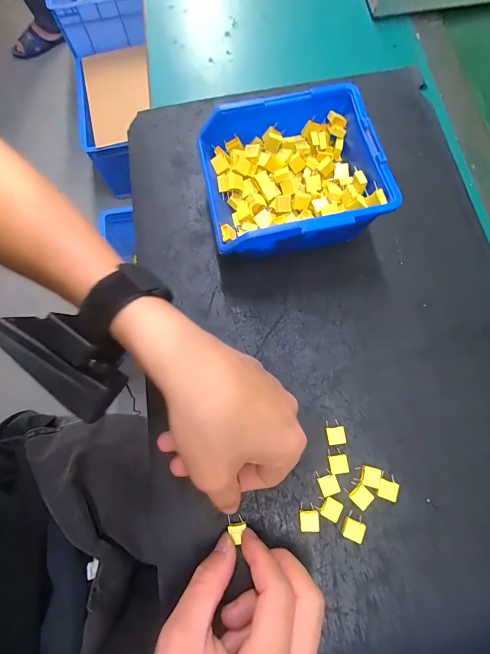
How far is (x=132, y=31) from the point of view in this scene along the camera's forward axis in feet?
3.52

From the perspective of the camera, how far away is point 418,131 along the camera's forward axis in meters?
0.33

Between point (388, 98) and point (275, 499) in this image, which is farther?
point (388, 98)

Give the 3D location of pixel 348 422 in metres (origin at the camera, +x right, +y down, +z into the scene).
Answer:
(0.080, 0.074, 0.250)

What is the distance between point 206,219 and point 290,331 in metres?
0.13

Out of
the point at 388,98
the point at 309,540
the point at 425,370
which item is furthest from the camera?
the point at 388,98

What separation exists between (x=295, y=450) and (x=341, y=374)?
86 mm

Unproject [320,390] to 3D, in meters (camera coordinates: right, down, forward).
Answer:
(0.060, 0.051, 0.259)

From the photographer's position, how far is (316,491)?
9.37 inches

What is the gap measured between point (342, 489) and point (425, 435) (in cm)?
7.6

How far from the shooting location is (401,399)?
25.4 cm

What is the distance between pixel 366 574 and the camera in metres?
0.22

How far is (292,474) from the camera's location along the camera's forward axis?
243 mm

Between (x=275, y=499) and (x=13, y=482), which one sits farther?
(x=13, y=482)

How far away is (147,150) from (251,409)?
0.970ft

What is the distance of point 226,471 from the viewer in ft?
0.60

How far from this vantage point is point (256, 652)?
16.5 cm

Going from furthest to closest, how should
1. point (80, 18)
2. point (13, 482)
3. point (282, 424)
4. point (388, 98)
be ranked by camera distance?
point (80, 18) > point (13, 482) > point (388, 98) > point (282, 424)

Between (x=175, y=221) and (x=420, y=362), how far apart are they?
24.6cm

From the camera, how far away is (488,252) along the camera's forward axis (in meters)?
0.29

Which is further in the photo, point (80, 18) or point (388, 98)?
point (80, 18)

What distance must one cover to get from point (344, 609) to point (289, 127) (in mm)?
367

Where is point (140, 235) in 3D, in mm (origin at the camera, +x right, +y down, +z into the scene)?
(-94, -82, 292)
